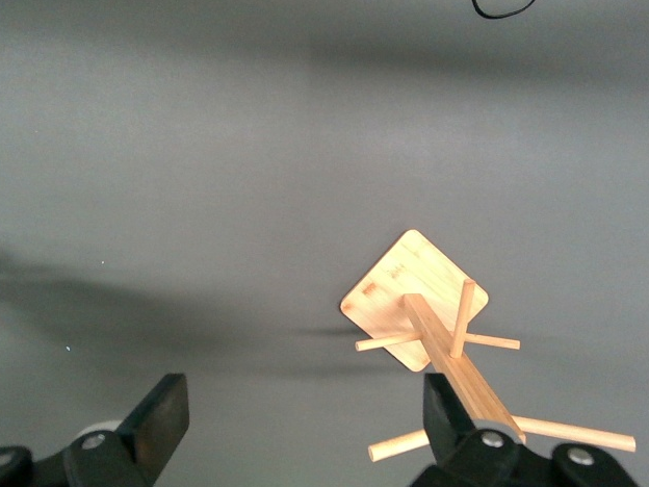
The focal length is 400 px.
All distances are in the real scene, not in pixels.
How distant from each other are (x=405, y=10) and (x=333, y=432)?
626 mm

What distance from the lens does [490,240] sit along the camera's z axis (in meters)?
0.582

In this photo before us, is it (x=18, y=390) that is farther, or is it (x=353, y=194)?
(x=18, y=390)

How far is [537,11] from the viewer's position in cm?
53.6

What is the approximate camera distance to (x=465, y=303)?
0.346 m

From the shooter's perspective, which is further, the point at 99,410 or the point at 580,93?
the point at 99,410

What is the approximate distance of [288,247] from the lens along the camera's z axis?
590 millimetres

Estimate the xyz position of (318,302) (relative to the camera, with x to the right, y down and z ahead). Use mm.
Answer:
(-9, 88, 602)

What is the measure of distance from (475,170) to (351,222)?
191 millimetres

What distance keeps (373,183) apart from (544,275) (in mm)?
286

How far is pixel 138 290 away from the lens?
605 millimetres

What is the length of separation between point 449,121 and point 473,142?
1.76 inches

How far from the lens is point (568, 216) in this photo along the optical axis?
1.884 ft

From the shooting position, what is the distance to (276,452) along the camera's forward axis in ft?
2.101

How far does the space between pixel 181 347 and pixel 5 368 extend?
0.939 feet

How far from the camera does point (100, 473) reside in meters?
0.090

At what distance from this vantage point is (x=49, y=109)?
568 millimetres

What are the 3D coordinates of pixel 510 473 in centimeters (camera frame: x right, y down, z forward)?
(4.4, 5.4, 9.4)

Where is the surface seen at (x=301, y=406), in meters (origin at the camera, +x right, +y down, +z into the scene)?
(-0.037, 0.255, 0.627)

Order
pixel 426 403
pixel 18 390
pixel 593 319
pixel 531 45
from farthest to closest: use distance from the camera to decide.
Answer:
pixel 18 390, pixel 593 319, pixel 531 45, pixel 426 403

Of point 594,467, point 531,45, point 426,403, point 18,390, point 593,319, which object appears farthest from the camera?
point 18,390

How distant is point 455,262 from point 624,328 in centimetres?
27.8

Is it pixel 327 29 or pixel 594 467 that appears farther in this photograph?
pixel 327 29
